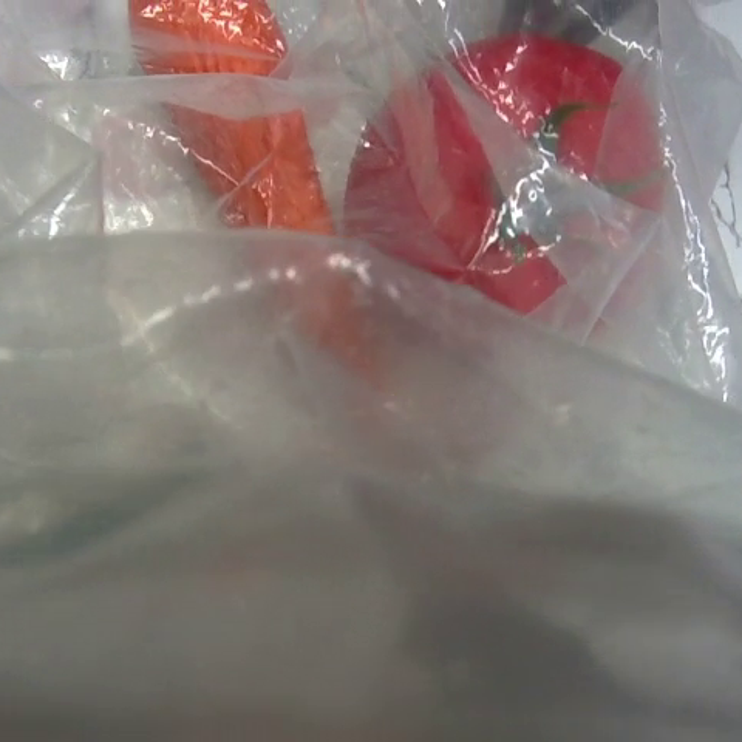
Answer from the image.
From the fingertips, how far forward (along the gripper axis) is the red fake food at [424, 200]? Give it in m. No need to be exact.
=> 0.06 meters
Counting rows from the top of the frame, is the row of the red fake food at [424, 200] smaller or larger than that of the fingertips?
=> Smaller
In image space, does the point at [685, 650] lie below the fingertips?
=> Yes
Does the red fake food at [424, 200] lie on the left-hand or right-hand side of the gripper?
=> Right
